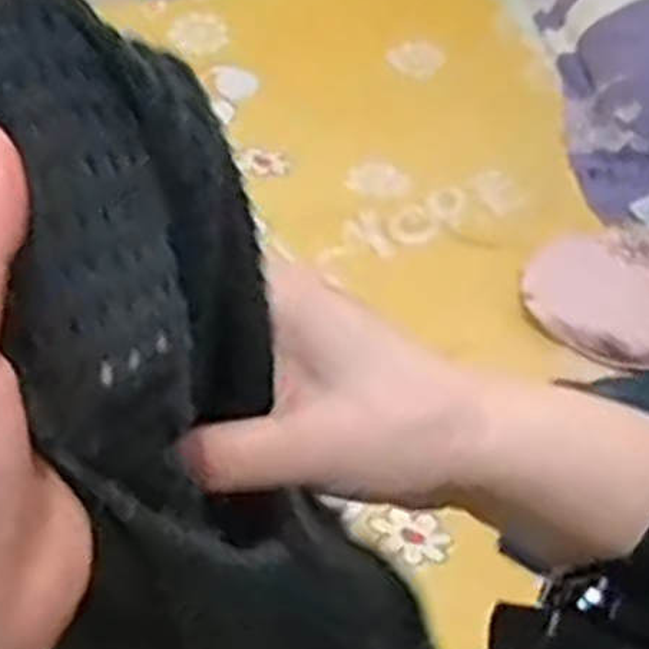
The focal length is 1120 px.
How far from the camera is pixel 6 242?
21.4cm

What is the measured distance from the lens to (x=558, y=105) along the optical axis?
1559 millimetres

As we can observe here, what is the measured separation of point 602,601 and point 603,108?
1208mm

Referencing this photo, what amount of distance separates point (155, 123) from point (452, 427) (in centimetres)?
12.5

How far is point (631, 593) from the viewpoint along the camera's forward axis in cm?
33.9

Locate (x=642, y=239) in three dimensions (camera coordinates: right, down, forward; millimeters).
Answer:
(369, -96, 1322)

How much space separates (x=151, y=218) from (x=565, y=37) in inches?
57.04

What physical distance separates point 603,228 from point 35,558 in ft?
4.078

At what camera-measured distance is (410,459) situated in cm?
31.3

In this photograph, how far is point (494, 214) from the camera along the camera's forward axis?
142.2 cm

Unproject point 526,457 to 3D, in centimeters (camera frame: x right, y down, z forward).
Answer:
(5.8, 3.9, 32.1)

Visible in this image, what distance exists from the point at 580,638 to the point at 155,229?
7.44 inches

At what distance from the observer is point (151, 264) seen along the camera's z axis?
0.245 m

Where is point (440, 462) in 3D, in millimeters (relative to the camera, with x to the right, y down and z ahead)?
(33, 39, 315)

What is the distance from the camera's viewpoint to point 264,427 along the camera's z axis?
0.307 m

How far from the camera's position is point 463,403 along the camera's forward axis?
0.323m

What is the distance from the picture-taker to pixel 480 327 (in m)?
1.418
